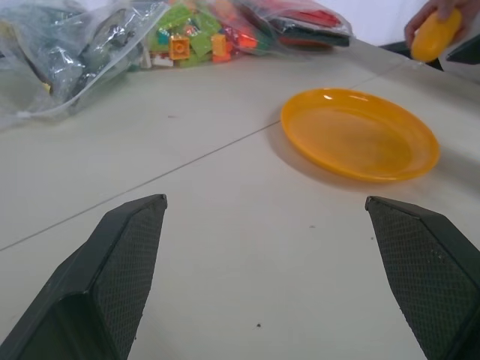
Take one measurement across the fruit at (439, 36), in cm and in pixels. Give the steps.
Actual size: about 6.0 cm
Edge pixels: (423, 22), (449, 45)
Apparent size = sqrt((449 - 423)^2 + (45 - 22)^2) = 35 px
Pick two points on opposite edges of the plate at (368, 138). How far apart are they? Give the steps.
Actual size: about 19.1 cm
Edge pixels: (281, 113), (439, 158)
Apparent size = sqrt((439 - 281)^2 + (158 - 113)^2) = 164 px
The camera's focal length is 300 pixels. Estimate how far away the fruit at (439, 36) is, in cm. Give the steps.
Distance from the camera = focal length * actual size / apparent size = 300 * 6.0 / 35 = 51.4 cm
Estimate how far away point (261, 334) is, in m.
0.20
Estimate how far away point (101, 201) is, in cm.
28.0
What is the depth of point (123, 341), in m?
0.07
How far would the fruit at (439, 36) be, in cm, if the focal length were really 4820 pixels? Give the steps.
Distance from the camera = focal length * actual size / apparent size = 4820 * 6.0 / 35 = 826.3 cm
